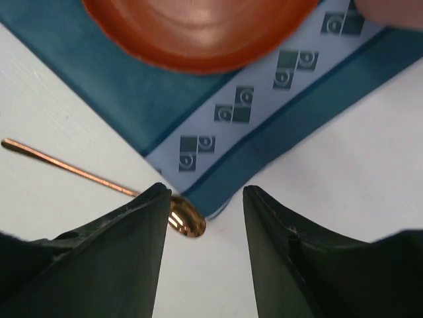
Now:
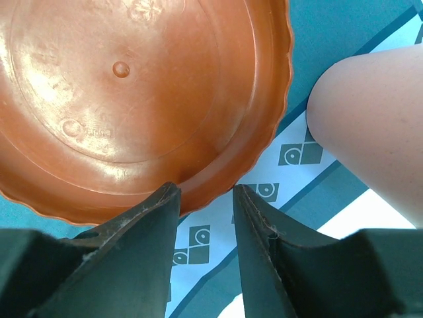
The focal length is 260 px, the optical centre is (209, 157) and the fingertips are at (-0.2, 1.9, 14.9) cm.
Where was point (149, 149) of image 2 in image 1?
out of view
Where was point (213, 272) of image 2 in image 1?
[251, 134]
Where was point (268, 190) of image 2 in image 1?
[308, 58]
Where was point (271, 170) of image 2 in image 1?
[313, 37]
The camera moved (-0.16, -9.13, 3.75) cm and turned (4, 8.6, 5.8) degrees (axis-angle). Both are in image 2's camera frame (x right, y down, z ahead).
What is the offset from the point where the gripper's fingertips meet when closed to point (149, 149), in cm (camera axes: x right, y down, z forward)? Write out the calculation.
Same point in image 1: out of view, so can't triangulate
Estimated depth ~ 15.0 cm
Right of the camera = (x - centre x) * depth / focal length = (149 - 209) * 15.0 / 260 = -3.5 cm
Down from the camera = (y - centre y) * depth / focal length = (149 - 157) * 15.0 / 260 = -0.5 cm
Offset = (right, down, depth) - fingertips = (-3.5, -0.5, 15.0) - (-0.2, 1.9, 14.9) = (-3.3, -2.4, 0.1) cm
Would closing now pinch that exact spot? no
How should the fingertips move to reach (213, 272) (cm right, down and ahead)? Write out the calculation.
Same point in image 1: (251, 134)
Lens distortion: small
With the camera's turn undone = (251, 134) rotated by (-4, -8.6, -5.8) degrees = (210, 150)
Shift in y = 150 - 272 = -122 px
Pixels from centre = 150 - 157 = -7 px
Depth = (focal length * move down - pixels from centre * move ahead) / shift = (260 * (-9.13) - (-7) * 3.75) / (-122) = (-2373.8 - (-26.25)) / (-122) = -2347.55 / (-122) = 19.2 cm
Right of the camera = (x - centre x) * depth / focal length = (213 - 209) * 19.2 / 260 = 0.3 cm
Down from the camera = (y - centre y) * depth / focal length = (272 - 157) * 19.2 / 260 = 8.5 cm
Offset = (right, down, depth) - fingertips = (0.3, 8.5, 19.2) - (-0.2, 1.9, 14.9) = (0.5, 6.6, 4.3) cm
Would closing now pinch that exact spot? no
